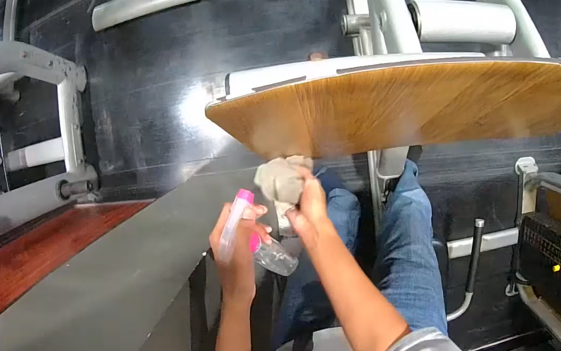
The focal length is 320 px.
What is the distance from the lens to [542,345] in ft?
2.928

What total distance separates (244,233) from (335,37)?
0.977 metres

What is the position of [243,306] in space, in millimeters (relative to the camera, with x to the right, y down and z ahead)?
(-48, 157, 365)

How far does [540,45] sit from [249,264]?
462 mm

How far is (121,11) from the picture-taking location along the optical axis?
104.1 cm

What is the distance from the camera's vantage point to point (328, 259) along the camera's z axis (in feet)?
1.405

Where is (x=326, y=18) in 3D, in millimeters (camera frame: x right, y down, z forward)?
(155, -586, 1089)

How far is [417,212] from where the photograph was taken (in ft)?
2.304

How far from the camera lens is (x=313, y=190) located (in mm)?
494

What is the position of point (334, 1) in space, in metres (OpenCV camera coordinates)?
(0.181, -0.643, 1.054)

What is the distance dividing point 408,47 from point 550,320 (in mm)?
1337

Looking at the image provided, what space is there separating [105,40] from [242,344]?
50.79 inches

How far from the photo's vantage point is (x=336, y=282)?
15.81 inches

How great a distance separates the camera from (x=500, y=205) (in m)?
1.109

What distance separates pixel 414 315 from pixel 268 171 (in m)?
0.334

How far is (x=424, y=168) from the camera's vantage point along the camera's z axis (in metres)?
1.133

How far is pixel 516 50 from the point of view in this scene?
1.073 ft
